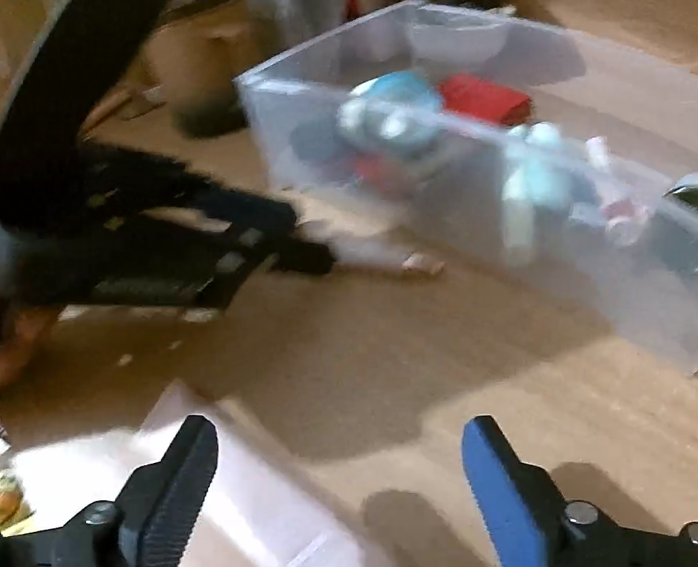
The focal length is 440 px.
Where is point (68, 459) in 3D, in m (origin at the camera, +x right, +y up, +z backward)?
(-0.129, -0.079, -0.162)

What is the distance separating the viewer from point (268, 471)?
0.14 metres

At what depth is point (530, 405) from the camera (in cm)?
15.5

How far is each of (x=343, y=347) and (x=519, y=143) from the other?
0.352ft

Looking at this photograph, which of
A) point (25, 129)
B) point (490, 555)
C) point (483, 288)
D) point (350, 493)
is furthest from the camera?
point (483, 288)

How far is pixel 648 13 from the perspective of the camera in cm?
25.4

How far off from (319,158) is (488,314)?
0.378 ft

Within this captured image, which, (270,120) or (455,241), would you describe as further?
(270,120)

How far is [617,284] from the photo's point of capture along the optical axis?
0.15 meters

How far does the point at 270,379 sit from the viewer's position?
179 millimetres

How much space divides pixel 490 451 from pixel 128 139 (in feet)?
1.36

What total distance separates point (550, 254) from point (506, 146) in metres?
0.05

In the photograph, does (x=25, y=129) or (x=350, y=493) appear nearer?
(x=25, y=129)

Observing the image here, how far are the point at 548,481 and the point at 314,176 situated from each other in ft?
0.65

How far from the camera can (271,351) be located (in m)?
0.19

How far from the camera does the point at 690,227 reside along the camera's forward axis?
0.358 ft

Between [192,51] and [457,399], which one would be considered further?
[192,51]

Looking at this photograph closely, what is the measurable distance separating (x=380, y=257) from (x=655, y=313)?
0.13 meters

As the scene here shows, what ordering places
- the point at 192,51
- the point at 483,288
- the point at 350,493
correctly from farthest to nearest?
the point at 192,51, the point at 483,288, the point at 350,493

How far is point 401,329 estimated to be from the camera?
0.19 meters

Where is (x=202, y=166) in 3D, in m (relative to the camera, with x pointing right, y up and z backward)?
(-0.107, 0.087, -0.307)

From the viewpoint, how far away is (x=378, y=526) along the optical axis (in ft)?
0.44

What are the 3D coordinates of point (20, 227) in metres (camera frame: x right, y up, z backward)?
(-0.097, 0.019, -0.105)
